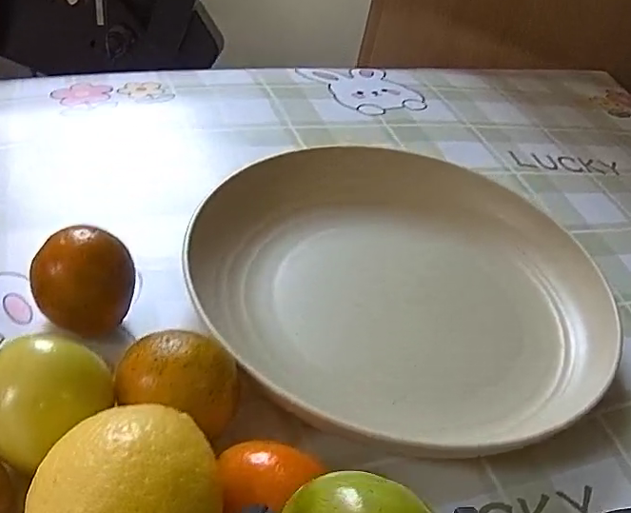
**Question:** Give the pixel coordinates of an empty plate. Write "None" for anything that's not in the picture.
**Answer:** (581,377)

